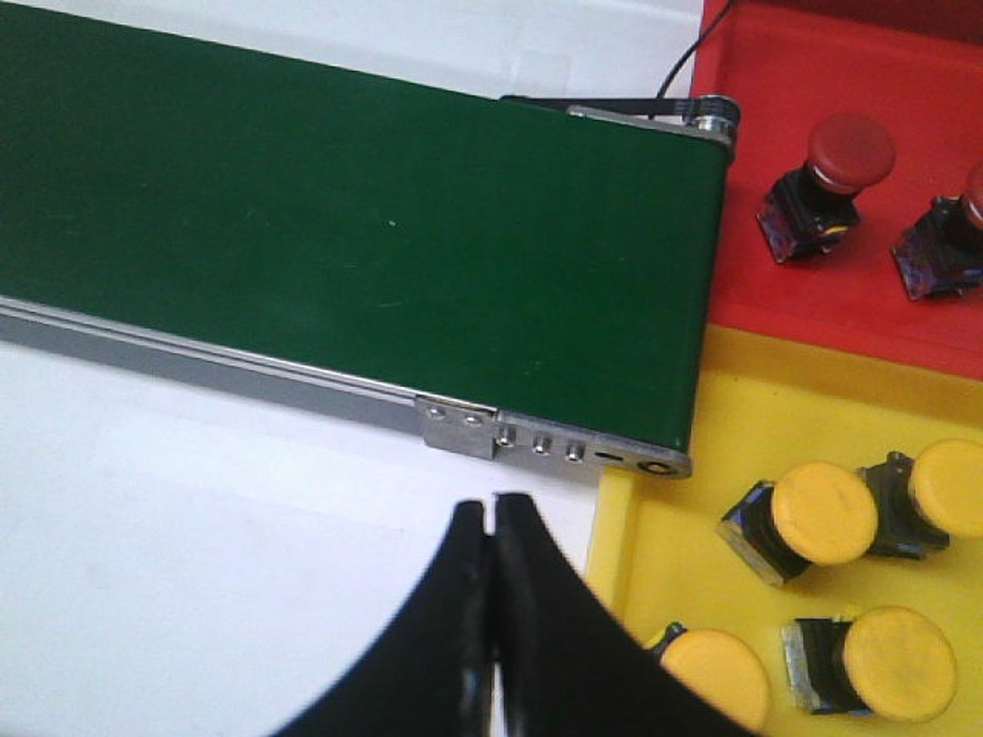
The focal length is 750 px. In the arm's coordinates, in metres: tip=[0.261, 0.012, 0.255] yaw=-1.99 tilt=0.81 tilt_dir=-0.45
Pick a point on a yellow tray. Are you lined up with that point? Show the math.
Yellow tray: pixel (676, 539)
Where the gripper would land if lowered straight down: (489, 660)
Offset right in the picture ≈ 0.086 m
Offset up in the picture ≈ 0.049 m
Picture right, in the arm's axes = (cos(yaw), sin(yaw)) = (cos(-1.99), sin(-1.99)) = (-0.407, -0.913)
Picture up, in the arm's axes = (-sin(yaw), cos(yaw)) = (0.913, -0.407)
Move = offset right × picture right + offset up × picture up = 0.086 × (-0.407, -0.913) + 0.049 × (0.913, -0.407) = (0.010, -0.098) m
Goal = tip + move = (0.261, 0.012) + (0.010, -0.098) = (0.271, -0.086) m
Distance to move = √(0.010² + (-0.098)²) = 0.099 m
Lined up (within 0.02 m)? 0.099 ≥ 0.02, so no
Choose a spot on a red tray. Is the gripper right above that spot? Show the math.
Red tray: pixel (799, 323)
Where the gripper would land if lowered straight down: (489, 660)
Offset right in the picture ≈ 0.147 m
Offset up in the picture ≈ 0.142 m
Picture right, in the arm's axes = (cos(yaw), sin(yaw)) = (cos(-1.99), sin(-1.99)) = (-0.407, -0.913)
Picture up, in the arm's axes = (-sin(yaw), cos(yaw)) = (0.913, -0.407)
Move = offset right × picture right + offset up × picture up = 0.147 × (-0.407, -0.913) + 0.142 × (0.913, -0.407) = (0.070, -0.192) m
Goal = tip + move = (0.261, 0.012) + (0.070, -0.192) = (0.331, -0.180) m
Distance to move = √(0.070² + (-0.192)²) = 0.204 m
Lined up (within 0.02 m)? 0.204 ≥ 0.02, so no
